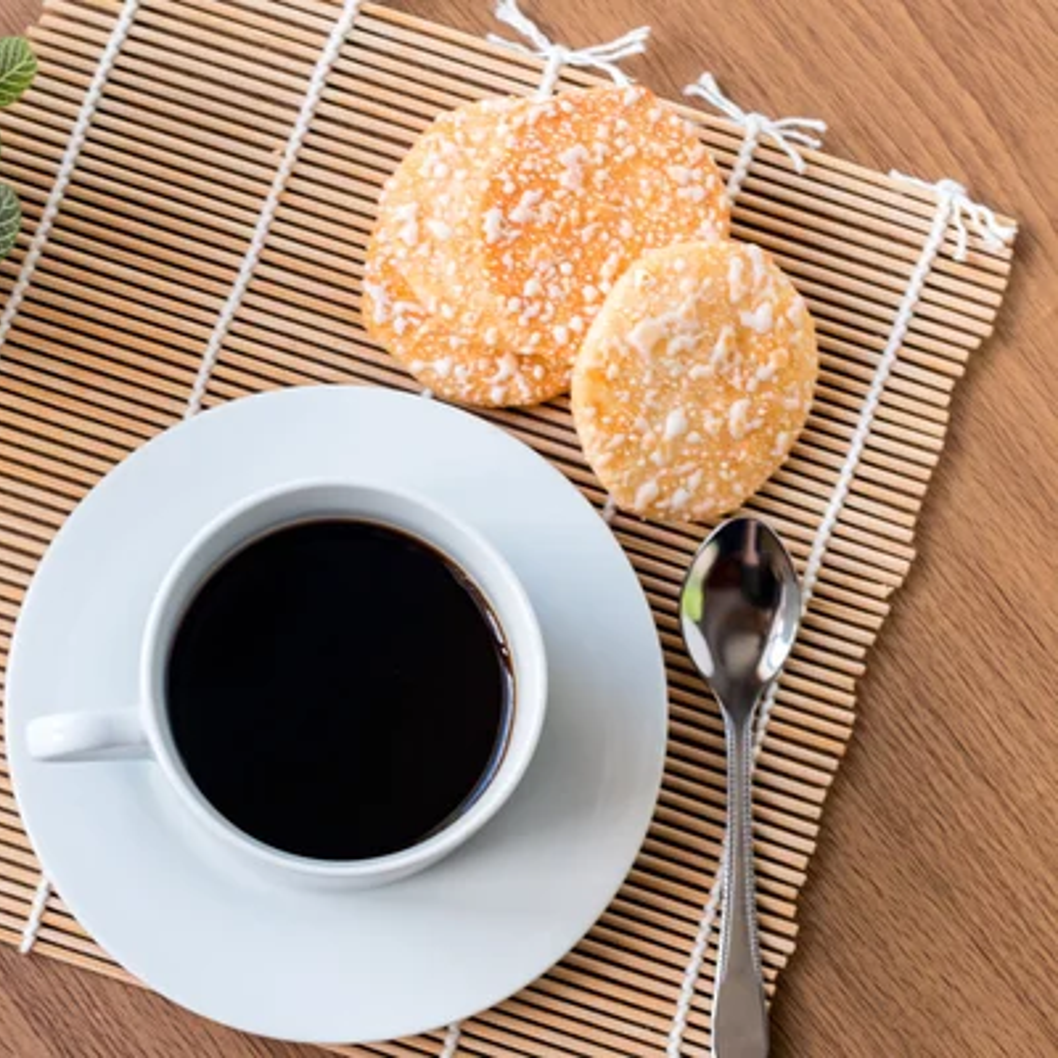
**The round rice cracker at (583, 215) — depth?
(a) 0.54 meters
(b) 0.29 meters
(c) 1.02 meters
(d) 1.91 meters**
a

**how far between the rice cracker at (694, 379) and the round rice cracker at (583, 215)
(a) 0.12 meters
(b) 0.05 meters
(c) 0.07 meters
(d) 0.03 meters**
b

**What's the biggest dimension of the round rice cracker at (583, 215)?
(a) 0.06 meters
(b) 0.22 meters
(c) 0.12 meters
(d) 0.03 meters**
a

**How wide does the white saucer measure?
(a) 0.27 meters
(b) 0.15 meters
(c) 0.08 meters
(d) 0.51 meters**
b

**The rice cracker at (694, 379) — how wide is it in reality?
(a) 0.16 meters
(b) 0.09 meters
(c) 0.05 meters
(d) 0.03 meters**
c

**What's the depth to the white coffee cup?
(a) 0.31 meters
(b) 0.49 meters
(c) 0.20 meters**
b

